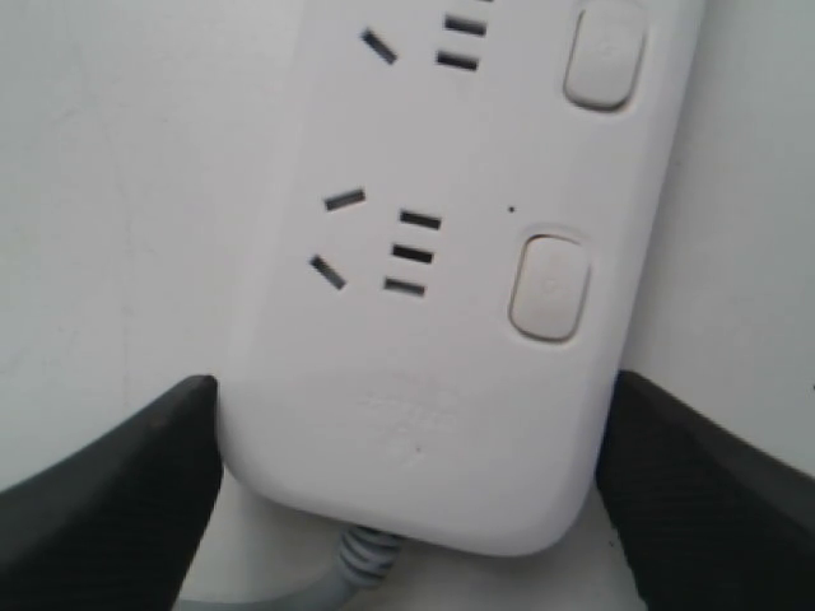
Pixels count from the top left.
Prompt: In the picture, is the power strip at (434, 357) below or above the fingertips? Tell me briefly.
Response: The power strip at (434, 357) appears above the fingertips in the picture.

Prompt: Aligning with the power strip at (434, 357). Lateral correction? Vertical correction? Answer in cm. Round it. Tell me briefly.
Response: Jog 0 centimeters right and 2 centimeters up.

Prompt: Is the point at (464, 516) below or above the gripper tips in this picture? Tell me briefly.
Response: In the picture, the point at (464, 516) is below the gripper tips.

